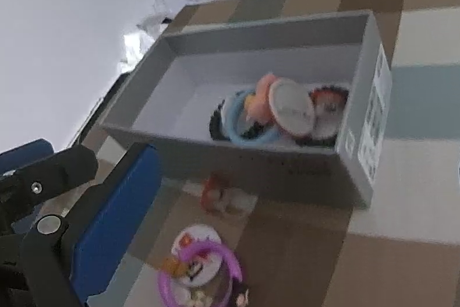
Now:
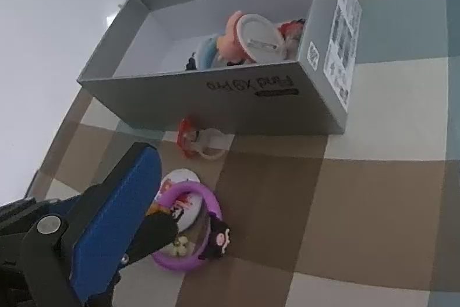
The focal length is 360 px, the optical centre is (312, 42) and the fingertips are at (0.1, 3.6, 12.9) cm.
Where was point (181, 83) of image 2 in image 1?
[214, 151]
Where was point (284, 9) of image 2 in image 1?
[316, 73]
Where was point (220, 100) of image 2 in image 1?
[250, 170]
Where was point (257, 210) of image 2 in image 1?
[278, 275]
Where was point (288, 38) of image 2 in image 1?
[319, 106]
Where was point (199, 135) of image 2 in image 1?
[223, 194]
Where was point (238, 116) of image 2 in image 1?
[264, 181]
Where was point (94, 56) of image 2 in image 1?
[117, 101]
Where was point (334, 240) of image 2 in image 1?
out of view
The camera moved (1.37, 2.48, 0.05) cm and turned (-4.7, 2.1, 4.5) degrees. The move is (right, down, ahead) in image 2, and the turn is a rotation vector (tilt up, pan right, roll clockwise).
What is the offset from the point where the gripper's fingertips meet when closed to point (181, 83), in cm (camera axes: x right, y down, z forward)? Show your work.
In image 1: (214, 151)
Lens distortion: too large to triangulate
Estimated depth ≈ 17.9 cm
Right of the camera ≈ -6.9 cm
Down from the camera ≈ 2.1 cm
Offset = (right, down, depth) - fingertips = (-6.9, 2.1, 17.9) - (0.1, 3.6, 12.9) = (-7.0, -1.5, 5.0) cm
Is that point where the fingertips would close? no
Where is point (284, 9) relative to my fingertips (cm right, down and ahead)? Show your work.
In image 1: (316, 73)
Lens distortion: small
Without the rotation = (316, 73) rotated by (4.7, -2.1, -4.5) degrees = (304, 44)
Parallax in y = 44 - 9 = 35 px
Pixels from centre = 44 - 42 = 2 px
Depth = (focal length × move down - pixels from centre × move ahead) / parallax = (360 × 2.48 - 2 × 0.05) / 35 = (892.8 - 0.1) / 35 = 892.7 / 35 = 25.5 cm
Right of the camera = (x - centre x) × depth / focal length = (284 - 312) × 25.5 / 360 = -2.0 cm
Down from the camera = (y - centre y) × depth / focal length = (9 - 42) × 25.5 / 360 = -2.3 cm
Offset = (right, down, depth) - fingertips = (-2.0, -2.3, 25.5) - (0.1, 3.6, 12.9) = (-2.1, -5.9, 12.6) cm
Is that point where the fingertips would close? no
